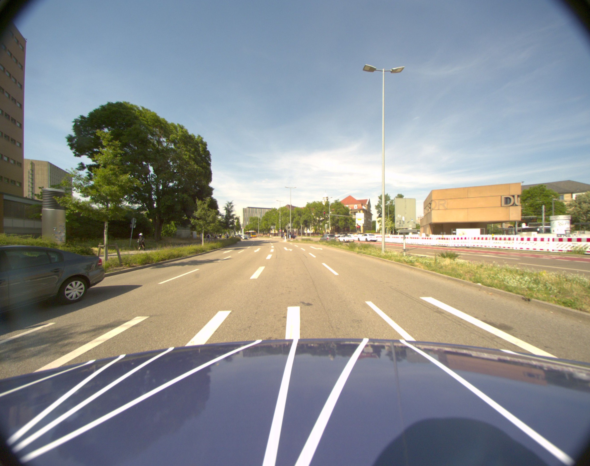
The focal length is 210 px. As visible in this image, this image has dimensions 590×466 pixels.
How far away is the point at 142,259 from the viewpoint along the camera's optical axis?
1101 centimetres

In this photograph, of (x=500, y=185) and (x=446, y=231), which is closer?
(x=500, y=185)

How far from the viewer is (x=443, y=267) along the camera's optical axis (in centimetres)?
745

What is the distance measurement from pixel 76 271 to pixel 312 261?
9704mm

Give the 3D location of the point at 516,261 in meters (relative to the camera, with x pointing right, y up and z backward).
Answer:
(11.78, -1.41, -11.09)

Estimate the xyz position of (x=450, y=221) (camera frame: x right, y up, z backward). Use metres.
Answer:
(21.40, 1.94, -28.66)

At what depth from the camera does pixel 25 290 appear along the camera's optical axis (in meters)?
4.06

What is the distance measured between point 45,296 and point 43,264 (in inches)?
28.1

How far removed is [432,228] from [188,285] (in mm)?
35941

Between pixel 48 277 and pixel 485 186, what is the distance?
3816cm

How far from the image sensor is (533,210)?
7972 centimetres

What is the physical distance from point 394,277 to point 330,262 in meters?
4.30

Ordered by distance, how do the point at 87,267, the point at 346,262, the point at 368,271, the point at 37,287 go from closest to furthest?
the point at 37,287
the point at 87,267
the point at 368,271
the point at 346,262

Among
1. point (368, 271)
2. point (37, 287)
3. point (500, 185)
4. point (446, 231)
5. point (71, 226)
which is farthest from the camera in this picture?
point (446, 231)

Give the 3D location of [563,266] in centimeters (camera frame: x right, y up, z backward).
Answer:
(1221, -143, -946)

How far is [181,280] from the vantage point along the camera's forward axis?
800cm

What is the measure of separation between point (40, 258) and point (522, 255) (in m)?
22.7

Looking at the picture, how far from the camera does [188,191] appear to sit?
28.1 meters

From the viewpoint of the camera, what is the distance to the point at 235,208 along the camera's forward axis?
32.5 metres

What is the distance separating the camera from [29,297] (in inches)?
162

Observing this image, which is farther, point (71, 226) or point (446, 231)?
point (446, 231)

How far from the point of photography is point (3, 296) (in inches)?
148

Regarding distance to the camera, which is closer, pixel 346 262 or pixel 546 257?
pixel 346 262
